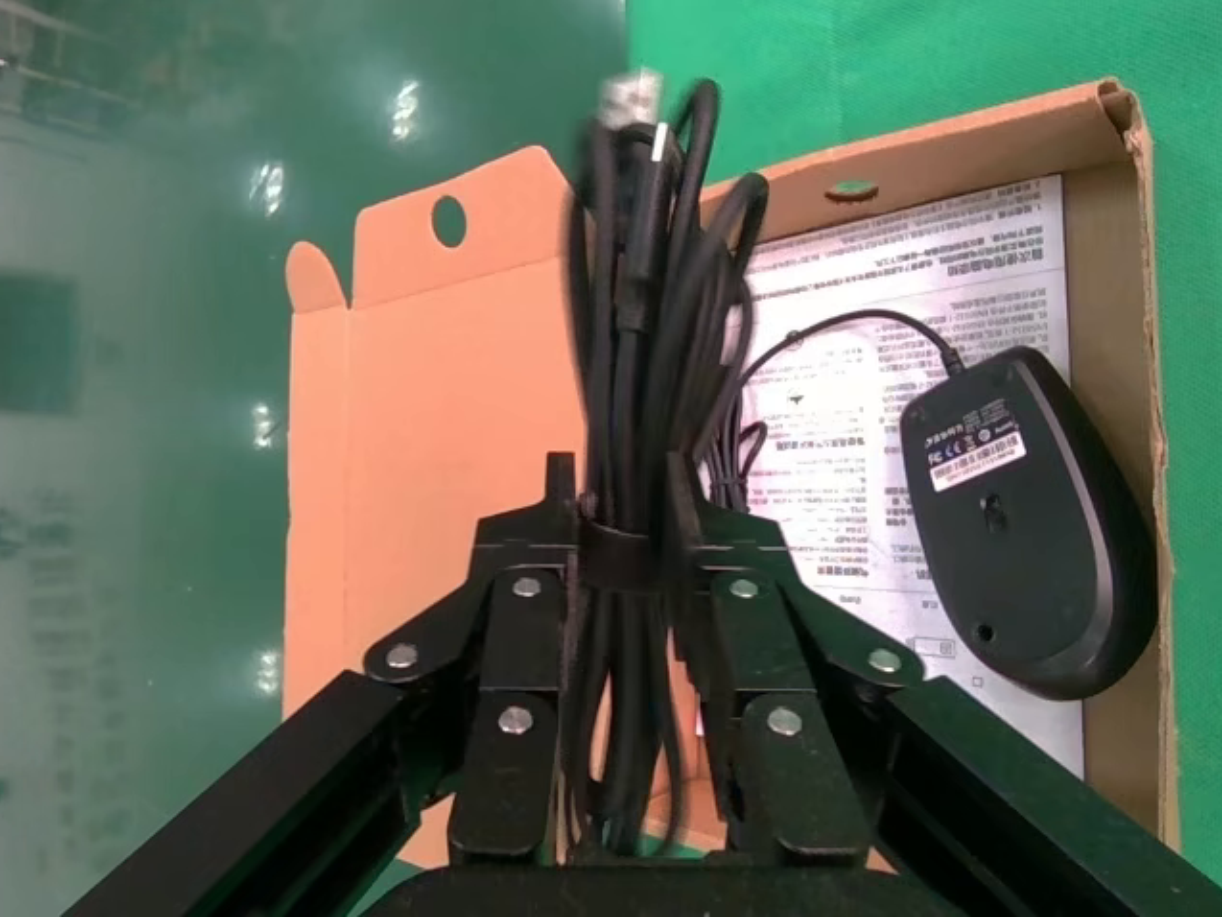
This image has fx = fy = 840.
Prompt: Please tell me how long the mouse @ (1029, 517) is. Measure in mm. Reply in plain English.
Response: Somewhere around 106 millimeters.

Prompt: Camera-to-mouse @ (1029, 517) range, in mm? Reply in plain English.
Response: It's roughly 254 millimeters from the lens.

